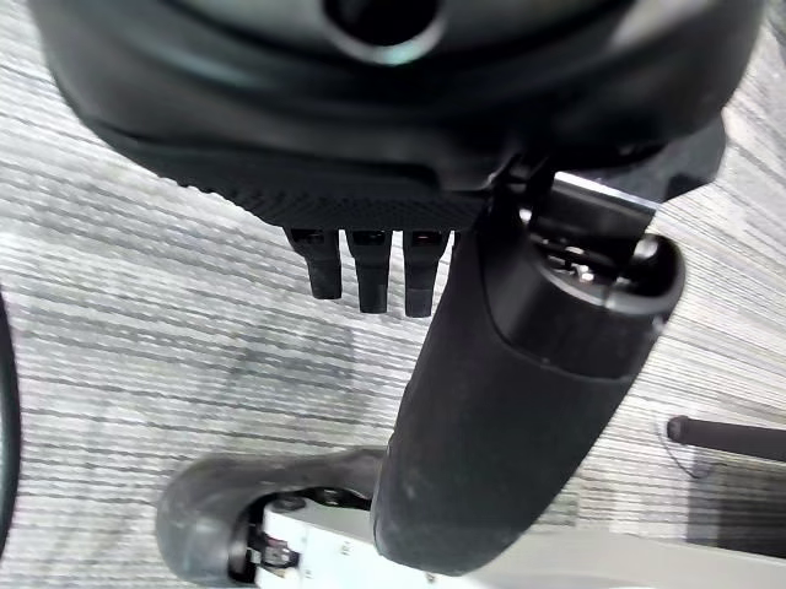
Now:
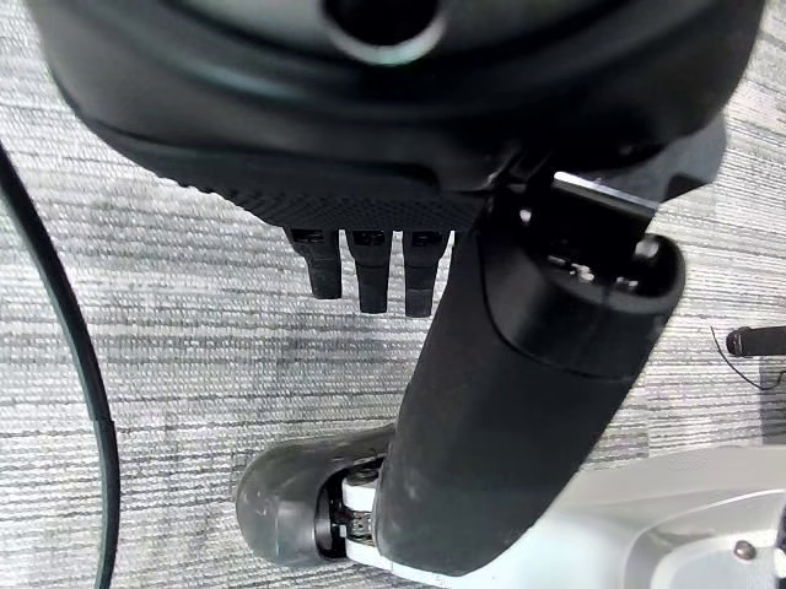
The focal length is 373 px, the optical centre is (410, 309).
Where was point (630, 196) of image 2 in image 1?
on the gripper
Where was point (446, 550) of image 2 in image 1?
on the gripper
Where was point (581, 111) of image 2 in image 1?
on the gripper
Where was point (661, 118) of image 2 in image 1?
on the gripper
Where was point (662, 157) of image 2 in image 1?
on the gripper
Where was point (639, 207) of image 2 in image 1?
on the gripper
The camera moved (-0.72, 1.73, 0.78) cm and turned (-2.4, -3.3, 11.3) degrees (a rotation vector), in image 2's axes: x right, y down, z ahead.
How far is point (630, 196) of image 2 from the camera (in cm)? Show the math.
Same point in image 1: it moves with the camera, so can't triangulate
Depth ≈ 5.3 cm
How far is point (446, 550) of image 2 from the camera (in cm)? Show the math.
Same point in image 1: it moves with the camera, so can't triangulate
Depth ≈ 9.2 cm
